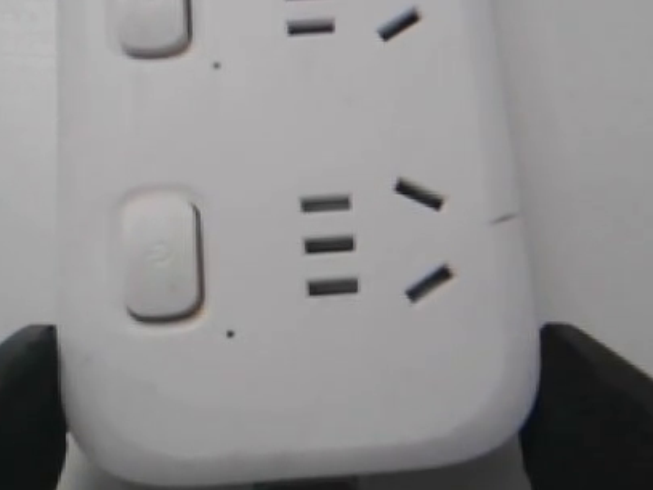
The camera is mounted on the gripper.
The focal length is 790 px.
From the tips of the fingers, how far is it to the power strip at pixel (297, 145)? Roughly is fine. Answer: 4 cm.
